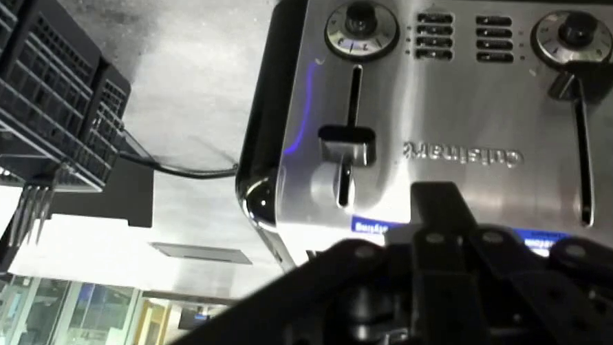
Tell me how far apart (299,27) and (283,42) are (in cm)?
1.5

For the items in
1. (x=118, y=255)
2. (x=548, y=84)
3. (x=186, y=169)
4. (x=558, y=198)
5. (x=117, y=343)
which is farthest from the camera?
(x=117, y=343)

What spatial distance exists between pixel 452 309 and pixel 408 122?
241 millimetres

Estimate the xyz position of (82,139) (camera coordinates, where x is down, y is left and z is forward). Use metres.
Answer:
(-0.030, 0.204, 0.476)

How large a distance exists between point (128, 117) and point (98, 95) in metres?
0.12

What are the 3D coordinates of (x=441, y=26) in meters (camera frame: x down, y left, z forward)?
(-0.101, -0.094, 0.342)

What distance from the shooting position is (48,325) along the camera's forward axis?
3805mm

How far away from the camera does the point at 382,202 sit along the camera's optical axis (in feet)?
1.01

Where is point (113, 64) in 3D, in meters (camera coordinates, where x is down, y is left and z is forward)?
(-0.107, 0.190, 0.512)

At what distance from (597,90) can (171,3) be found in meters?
0.32

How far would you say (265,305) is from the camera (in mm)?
102

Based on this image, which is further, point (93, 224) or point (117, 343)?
point (117, 343)

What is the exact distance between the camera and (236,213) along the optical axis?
0.88 m

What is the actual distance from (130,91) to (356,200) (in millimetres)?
340

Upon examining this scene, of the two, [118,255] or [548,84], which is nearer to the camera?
[548,84]

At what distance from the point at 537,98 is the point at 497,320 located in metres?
0.25

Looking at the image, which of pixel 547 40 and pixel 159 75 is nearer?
pixel 547 40

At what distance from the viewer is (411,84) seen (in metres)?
0.33

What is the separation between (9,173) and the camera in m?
0.50

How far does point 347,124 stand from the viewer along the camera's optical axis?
322mm

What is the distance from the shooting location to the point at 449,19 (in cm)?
34.3

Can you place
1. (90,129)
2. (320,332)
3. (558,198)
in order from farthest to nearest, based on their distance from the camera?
1. (90,129)
2. (558,198)
3. (320,332)

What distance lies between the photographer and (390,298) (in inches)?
4.82
